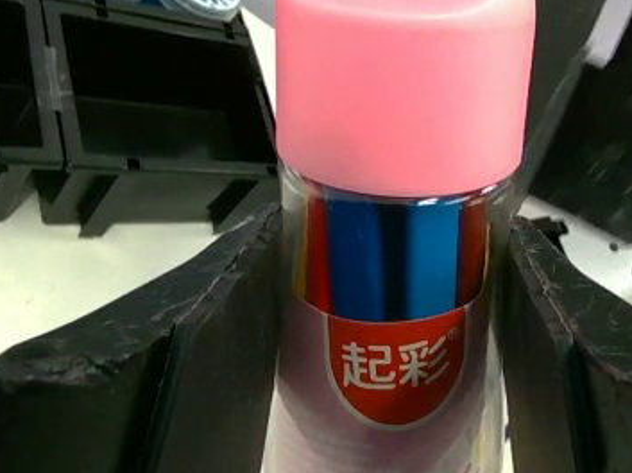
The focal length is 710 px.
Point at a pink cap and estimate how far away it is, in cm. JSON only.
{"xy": [403, 63], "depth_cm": 10.5}
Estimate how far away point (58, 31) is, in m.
0.404
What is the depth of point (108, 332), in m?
0.082
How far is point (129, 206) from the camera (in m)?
0.426
